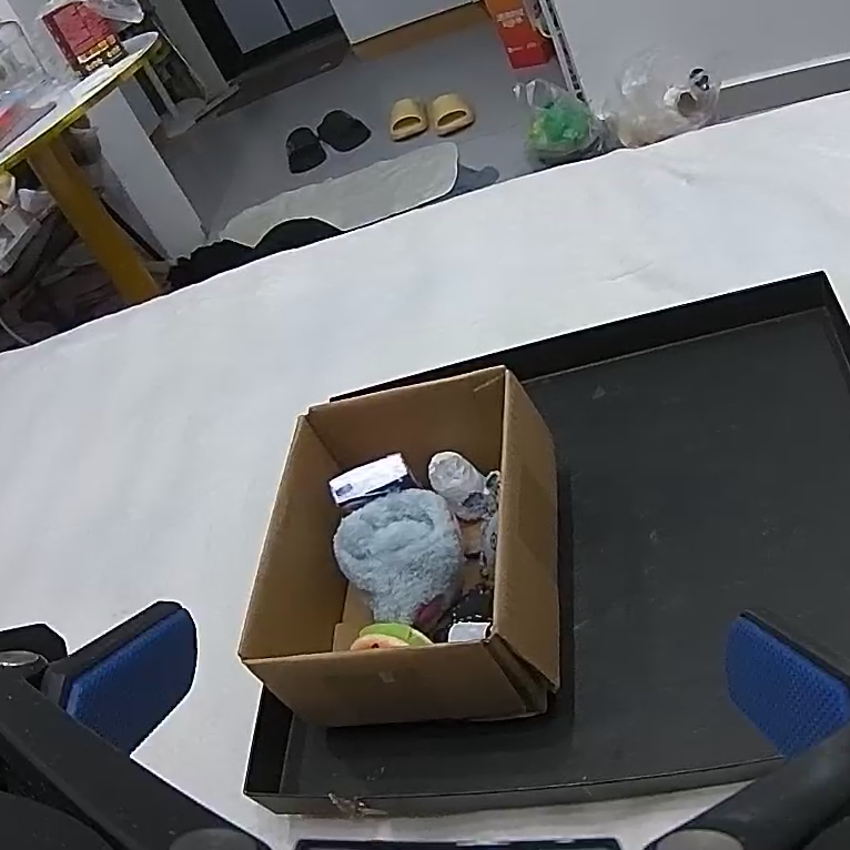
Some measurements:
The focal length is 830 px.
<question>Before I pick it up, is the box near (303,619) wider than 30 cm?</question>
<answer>No</answer>
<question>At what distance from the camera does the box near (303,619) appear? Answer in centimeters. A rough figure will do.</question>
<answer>50 cm or so.</answer>
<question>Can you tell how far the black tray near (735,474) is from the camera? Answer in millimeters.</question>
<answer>Roughly 515 mm.</answer>
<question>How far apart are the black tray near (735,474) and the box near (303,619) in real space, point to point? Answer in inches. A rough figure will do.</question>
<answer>Around 11 in.</answer>
